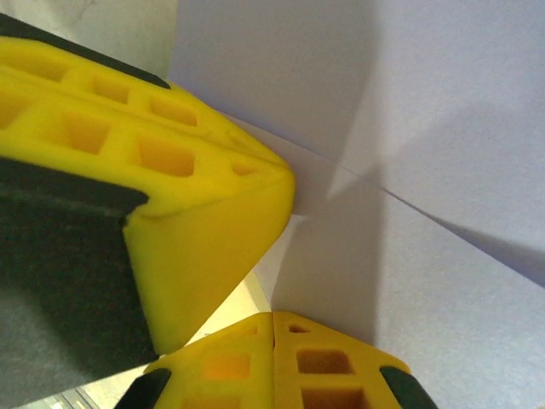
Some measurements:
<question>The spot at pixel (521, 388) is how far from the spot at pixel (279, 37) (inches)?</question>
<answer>about 3.2 inches</answer>
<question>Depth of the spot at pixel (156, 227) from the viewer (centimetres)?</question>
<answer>about 4.1 centimetres</answer>
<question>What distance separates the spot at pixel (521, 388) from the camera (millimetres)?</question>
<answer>about 62 millimetres</answer>
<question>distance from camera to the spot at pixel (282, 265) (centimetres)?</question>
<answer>about 8.6 centimetres</answer>
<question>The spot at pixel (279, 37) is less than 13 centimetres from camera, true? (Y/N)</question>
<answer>Y</answer>
